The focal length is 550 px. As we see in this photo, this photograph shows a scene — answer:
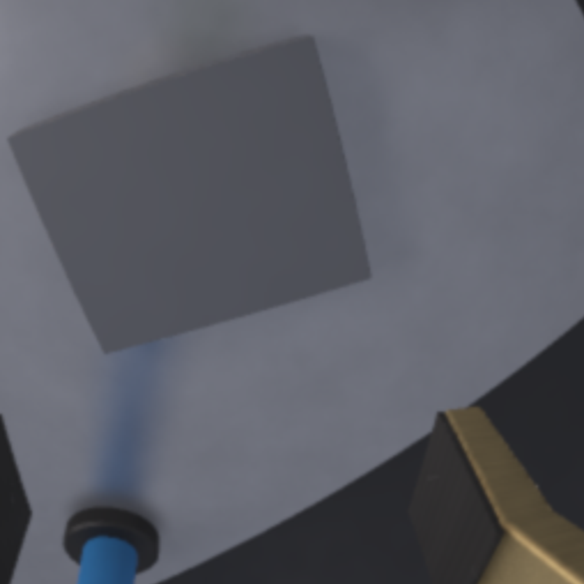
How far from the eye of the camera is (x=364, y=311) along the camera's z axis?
1.266ft

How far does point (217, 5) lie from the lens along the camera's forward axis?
279mm

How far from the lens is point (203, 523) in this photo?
47.1cm

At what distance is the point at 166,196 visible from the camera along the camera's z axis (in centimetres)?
30.1

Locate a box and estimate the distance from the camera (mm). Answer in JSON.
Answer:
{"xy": [198, 196], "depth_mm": 304}

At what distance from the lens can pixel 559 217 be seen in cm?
37.5

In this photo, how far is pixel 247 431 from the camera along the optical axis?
16.65 inches

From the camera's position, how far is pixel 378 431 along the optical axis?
44.3 centimetres

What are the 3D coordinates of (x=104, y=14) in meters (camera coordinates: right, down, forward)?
(-0.103, -0.155, 0.270)

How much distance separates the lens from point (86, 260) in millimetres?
312
